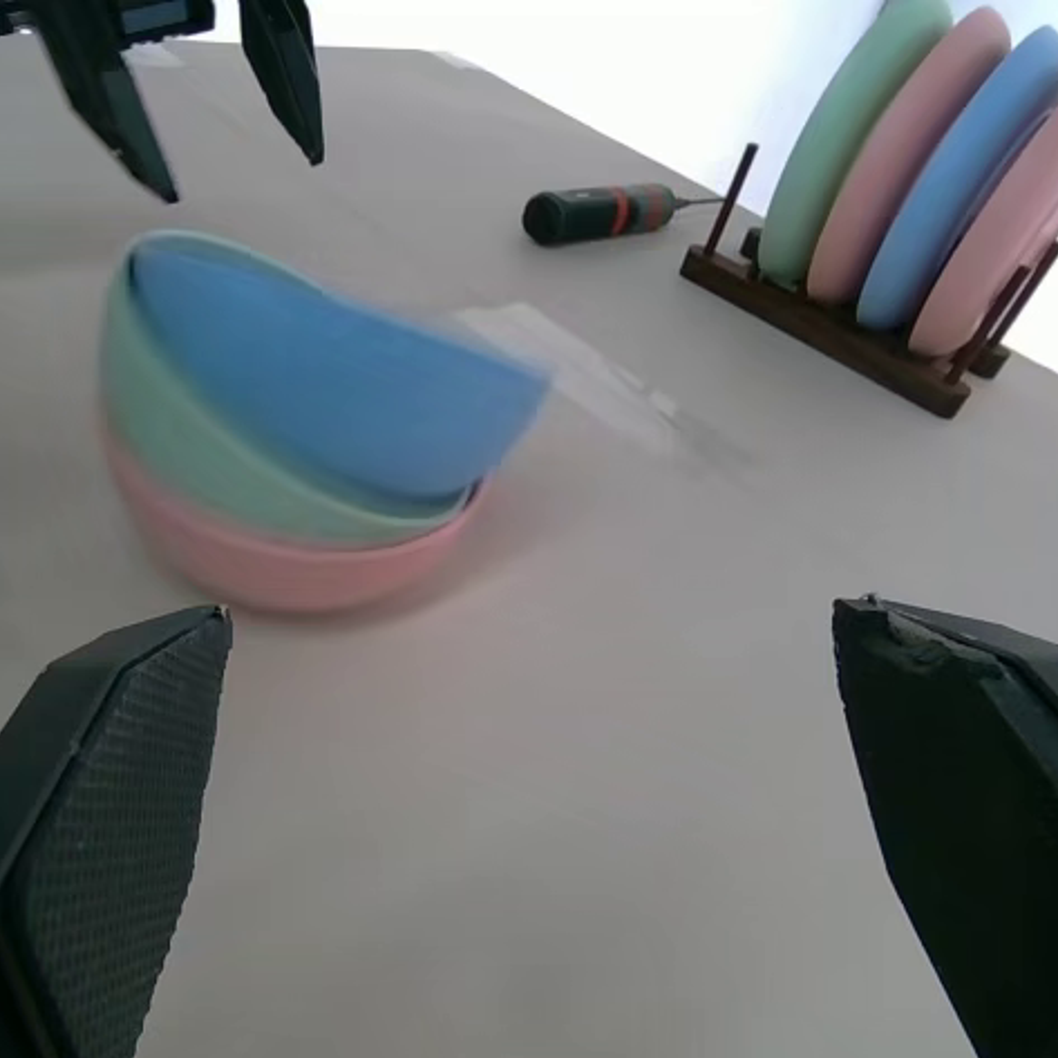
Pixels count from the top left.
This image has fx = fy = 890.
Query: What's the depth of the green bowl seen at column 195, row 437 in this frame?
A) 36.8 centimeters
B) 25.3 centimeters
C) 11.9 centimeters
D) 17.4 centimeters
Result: B) 25.3 centimeters
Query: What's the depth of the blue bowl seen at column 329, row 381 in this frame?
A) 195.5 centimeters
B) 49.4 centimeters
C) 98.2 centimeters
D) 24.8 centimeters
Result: D) 24.8 centimeters
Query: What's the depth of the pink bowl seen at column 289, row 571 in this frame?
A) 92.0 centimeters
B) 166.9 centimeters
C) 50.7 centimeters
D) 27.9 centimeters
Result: D) 27.9 centimeters
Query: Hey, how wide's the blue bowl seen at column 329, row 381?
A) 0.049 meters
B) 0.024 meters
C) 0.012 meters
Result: A) 0.049 meters
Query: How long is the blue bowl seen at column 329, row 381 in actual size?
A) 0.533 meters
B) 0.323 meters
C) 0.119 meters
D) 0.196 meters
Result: C) 0.119 meters
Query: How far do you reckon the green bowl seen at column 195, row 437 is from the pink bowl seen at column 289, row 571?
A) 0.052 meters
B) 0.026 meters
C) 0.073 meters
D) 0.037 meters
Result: A) 0.052 meters
